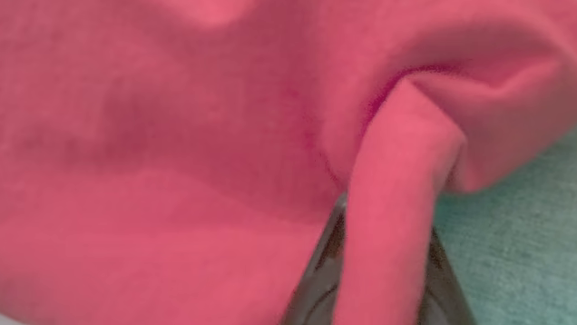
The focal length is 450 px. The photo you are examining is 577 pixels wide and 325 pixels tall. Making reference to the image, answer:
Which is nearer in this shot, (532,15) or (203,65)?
(532,15)

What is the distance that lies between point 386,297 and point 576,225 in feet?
0.171

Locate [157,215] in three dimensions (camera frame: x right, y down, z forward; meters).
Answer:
(-0.030, 0.012, 0.112)

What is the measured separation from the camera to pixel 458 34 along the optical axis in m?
0.083

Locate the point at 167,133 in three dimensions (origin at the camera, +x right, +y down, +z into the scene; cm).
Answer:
(-2.8, -0.7, 11.4)

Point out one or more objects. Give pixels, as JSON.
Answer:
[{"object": "red cloth", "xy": [382, 240]}]

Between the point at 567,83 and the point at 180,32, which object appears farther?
the point at 180,32

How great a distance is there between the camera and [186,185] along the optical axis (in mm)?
114

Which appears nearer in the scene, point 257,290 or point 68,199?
point 257,290

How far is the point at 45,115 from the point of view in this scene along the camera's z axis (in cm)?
12.4

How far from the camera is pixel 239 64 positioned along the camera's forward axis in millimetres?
107

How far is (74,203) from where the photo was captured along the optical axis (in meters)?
0.118

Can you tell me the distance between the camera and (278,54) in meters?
0.104

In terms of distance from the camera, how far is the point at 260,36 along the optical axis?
10.4cm

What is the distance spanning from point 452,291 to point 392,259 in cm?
1.1

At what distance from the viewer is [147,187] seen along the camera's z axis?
0.378 ft
